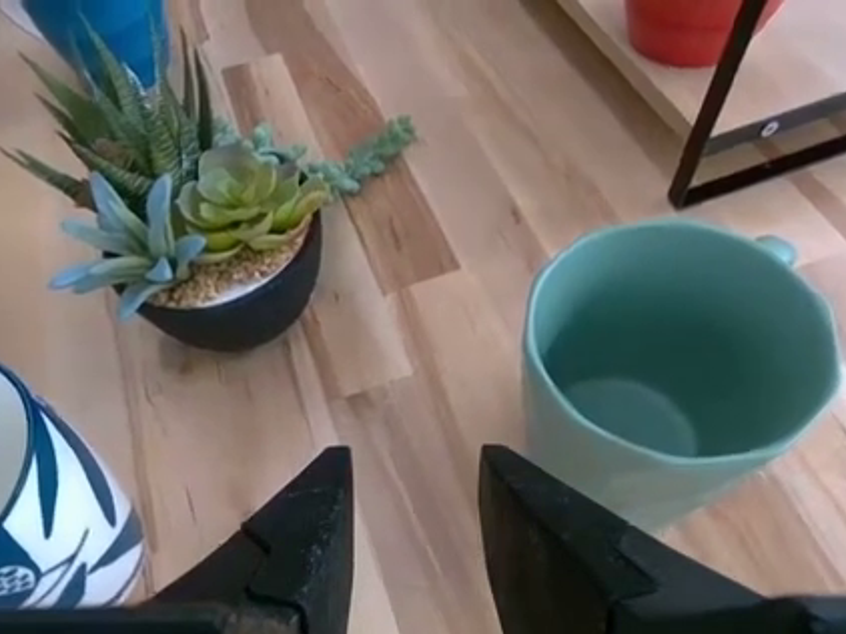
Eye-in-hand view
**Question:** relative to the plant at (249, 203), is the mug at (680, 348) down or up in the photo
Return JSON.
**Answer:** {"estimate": "down"}

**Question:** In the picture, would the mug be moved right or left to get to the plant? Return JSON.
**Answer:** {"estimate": "left"}

